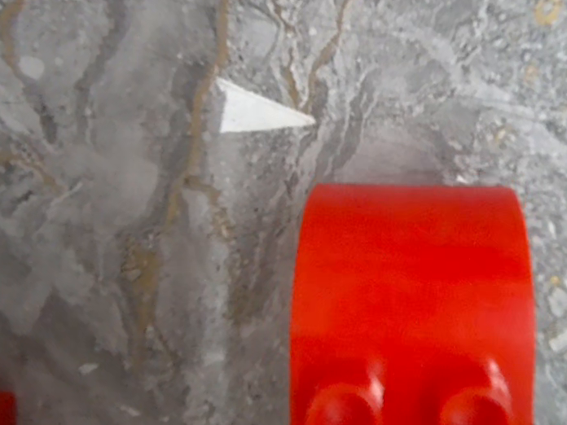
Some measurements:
Seen from the camera, the small red studded plastic brick @ (410, 313) lies at a depth of 2.8 in.
The distance from the spot at (316, 71) to the small red studded plastic brick @ (410, 313) is 2.0 in.
The spot at (261, 260) sits 4.5 in from the camera.
The distance from the camera to the spot at (270, 116) comes out to 4.3 in.
